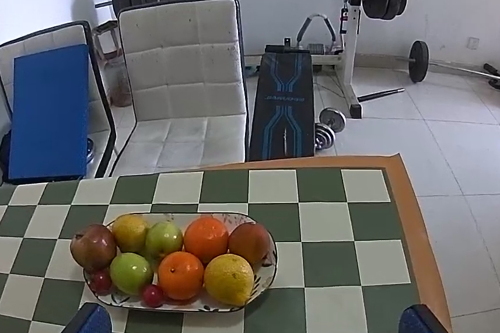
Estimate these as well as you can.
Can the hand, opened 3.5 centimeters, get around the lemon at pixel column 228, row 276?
No
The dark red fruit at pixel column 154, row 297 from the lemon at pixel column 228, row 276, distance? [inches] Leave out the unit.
4.0
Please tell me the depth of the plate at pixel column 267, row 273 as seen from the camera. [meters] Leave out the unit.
0.472
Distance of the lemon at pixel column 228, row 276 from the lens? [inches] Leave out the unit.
16.7
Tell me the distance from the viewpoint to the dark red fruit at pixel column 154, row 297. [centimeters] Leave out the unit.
43.6
